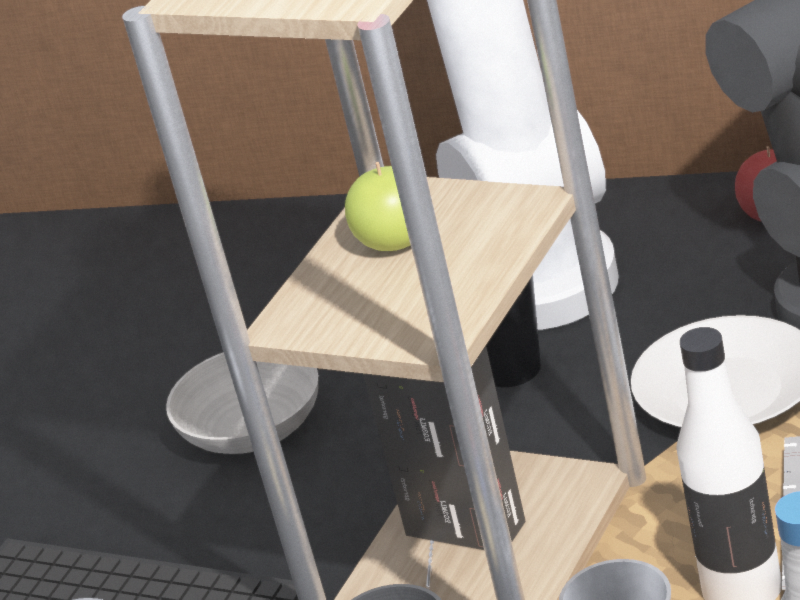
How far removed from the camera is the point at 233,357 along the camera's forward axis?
5.511ft

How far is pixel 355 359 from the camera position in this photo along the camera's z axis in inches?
64.67

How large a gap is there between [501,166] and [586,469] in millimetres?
289

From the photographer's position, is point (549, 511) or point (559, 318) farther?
point (559, 318)

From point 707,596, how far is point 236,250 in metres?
0.74

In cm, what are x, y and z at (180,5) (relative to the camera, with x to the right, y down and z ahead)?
(-14.2, -19.1, 153.7)

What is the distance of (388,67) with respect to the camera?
1468 millimetres

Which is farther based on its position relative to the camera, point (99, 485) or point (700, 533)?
point (99, 485)

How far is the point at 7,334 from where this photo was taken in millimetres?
2297

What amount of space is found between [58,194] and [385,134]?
102.8 centimetres

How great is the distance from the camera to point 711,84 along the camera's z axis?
2.22 metres

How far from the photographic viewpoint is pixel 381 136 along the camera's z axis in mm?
2337

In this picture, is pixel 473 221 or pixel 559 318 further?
pixel 559 318

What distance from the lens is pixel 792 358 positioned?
198.6 centimetres

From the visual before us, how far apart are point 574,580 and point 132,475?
0.51m

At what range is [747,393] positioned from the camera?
1.97m

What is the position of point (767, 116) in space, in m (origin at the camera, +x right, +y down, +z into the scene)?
(0.301, -0.150, 1.943)

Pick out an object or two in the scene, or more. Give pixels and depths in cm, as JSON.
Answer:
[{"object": "plate", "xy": [749, 365], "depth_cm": 200.5}, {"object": "bowl", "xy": [218, 410], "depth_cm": 210.7}]
